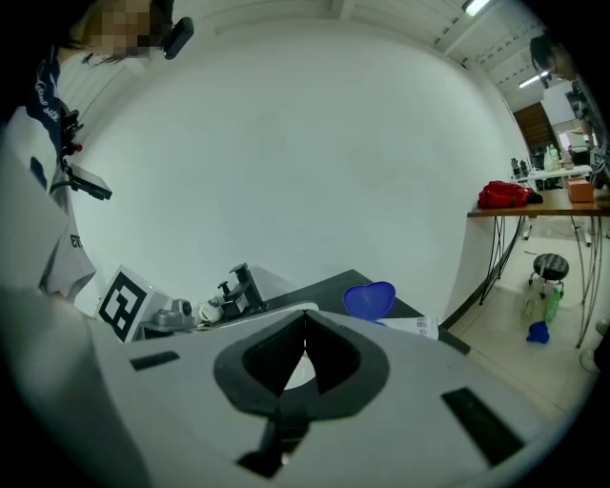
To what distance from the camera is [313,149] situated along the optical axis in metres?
0.54

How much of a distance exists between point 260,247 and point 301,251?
0.16 meters

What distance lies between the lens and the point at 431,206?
23.95 inches

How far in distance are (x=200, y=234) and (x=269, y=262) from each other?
302mm

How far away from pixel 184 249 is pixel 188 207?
174 millimetres

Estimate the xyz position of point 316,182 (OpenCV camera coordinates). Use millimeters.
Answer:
(44, -237, 547)

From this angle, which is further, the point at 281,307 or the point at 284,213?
the point at 284,213

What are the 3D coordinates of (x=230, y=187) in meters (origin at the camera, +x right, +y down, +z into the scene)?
(-0.293, -0.212, 0.500)

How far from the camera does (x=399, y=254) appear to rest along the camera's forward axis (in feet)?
1.98

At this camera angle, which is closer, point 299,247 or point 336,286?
point 336,286

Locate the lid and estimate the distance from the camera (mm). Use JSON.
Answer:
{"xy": [371, 299], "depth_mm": 262}

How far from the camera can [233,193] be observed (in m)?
0.51

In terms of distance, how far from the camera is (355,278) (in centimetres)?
48.5

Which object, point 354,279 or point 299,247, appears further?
point 299,247

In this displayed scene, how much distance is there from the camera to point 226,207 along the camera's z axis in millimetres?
507

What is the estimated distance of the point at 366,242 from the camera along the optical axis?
582 millimetres

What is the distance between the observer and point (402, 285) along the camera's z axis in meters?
0.61

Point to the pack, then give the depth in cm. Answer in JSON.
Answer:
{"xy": [417, 328], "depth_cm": 17.0}

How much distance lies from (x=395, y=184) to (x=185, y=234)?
3.100 ft
